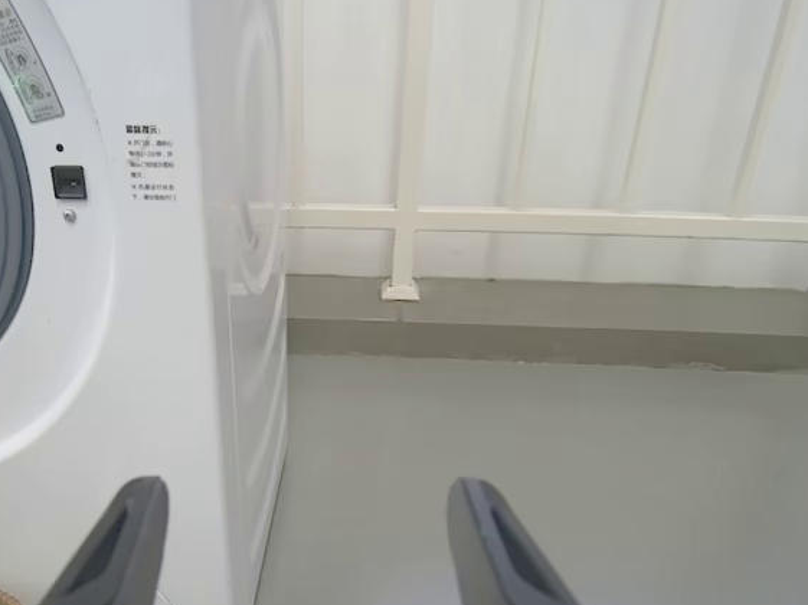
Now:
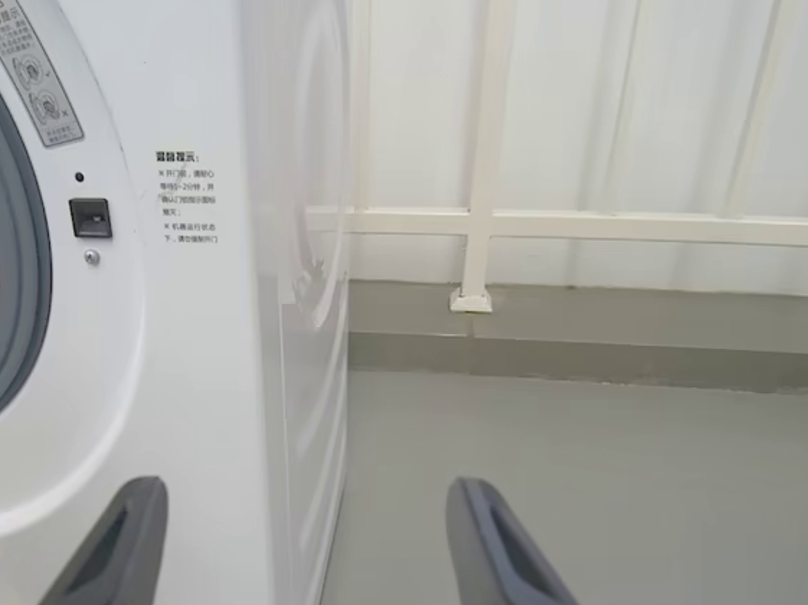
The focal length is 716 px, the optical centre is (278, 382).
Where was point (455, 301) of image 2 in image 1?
[386, 291]
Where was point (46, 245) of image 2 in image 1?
[30, 206]
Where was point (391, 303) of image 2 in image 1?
[326, 293]
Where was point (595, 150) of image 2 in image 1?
[509, 152]
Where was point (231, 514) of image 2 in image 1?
[186, 438]
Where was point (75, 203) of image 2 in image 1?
[56, 170]
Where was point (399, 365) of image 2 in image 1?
[335, 349]
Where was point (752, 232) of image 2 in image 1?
[646, 225]
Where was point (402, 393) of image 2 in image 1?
[339, 374]
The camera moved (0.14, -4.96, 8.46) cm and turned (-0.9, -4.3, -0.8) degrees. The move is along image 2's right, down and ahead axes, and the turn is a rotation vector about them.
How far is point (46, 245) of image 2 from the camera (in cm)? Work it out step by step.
Same point in image 1: (30, 206)
Lens distortion: small
Without the rotation = (30, 206) rotated by (0.9, 4.3, 0.8) degrees = (90, 195)
Parallax in y = 195 − 245 = -50 px
Pixels from centre = 195 − 382 = -187 px
Depth = (focal length × move down − pixels from centre × move ahead) / parallax = (716 × (-4.96) − (-187) × 8.46) / (-50) = (-3551.36 − (-1582.02)) / (-50) = -1969.34 / (-50) = 39.4 cm
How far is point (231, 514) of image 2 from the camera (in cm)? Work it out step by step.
Same point in image 1: (186, 438)
Lens distortion: small
Without the rotation = (186, 438) rotated by (0.9, 4.3, 0.8) degrees = (240, 425)
Parallax in y = 425 − 514 = -89 px
Pixels from centre = 425 − 382 = 43 px
Depth = (focal length × move down − pixels from centre × move ahead) / parallax = (716 × (-4.96) − 43 × 8.46) / (-89) = (-3551.36 − 363.78) / (-89) = -3915.14 / (-89) = 44.0 cm
